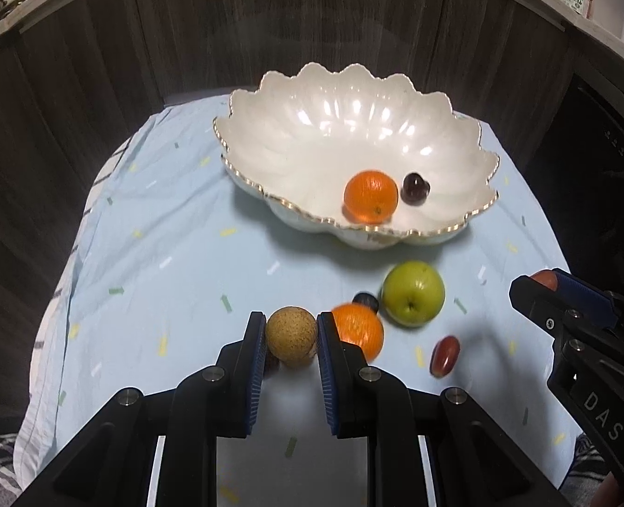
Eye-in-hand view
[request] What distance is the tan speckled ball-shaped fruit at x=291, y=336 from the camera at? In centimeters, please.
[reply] It's roughly 10.8 cm from the lens.
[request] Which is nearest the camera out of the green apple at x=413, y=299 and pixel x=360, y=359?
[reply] Pixel x=360, y=359 is closer.
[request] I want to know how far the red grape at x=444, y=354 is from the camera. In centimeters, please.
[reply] 18.5 cm from the camera.
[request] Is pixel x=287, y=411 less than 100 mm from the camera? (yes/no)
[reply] No
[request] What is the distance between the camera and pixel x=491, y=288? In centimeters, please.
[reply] The camera is 22.9 cm from pixel x=491, y=288.
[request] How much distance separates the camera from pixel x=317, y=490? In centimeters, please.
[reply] 13.9 cm.
